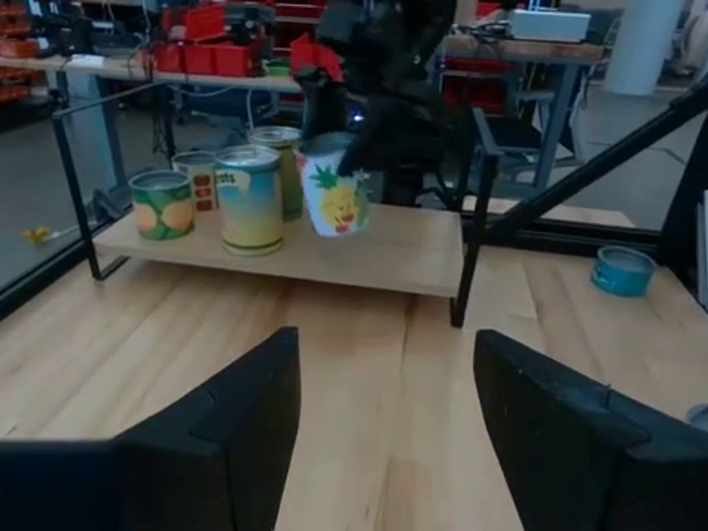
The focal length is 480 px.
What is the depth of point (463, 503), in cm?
32.4
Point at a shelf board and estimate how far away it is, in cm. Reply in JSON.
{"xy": [402, 258], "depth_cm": 52.1}
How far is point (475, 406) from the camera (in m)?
0.401
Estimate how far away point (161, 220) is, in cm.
52.2
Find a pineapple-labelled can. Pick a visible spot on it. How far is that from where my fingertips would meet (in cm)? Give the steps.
Where the fingertips would meet: pixel (398, 357), depth ≈ 11.0 cm
Pineapple-labelled can: pixel (247, 162), depth ≈ 46.7 cm
Ahead = object depth - fingertip depth = 46.7 - 11.0 = 35.7 cm
Right of the fingertips ≈ -11.4 cm
Down from the fingertips ≈ -12.6 cm
Distance = sqrt(ahead^2 + right^2 + down^2) = sqrt(35.7^2 + (-11.4)^2 + (-12.6)^2) = 39.5 cm
